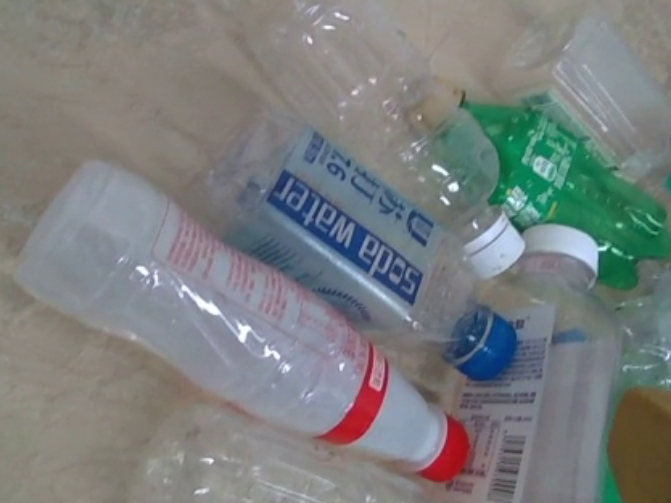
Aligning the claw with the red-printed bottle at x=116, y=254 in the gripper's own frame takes 56 mm left and 33 mm down.
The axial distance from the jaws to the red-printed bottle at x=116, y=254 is 101 mm.
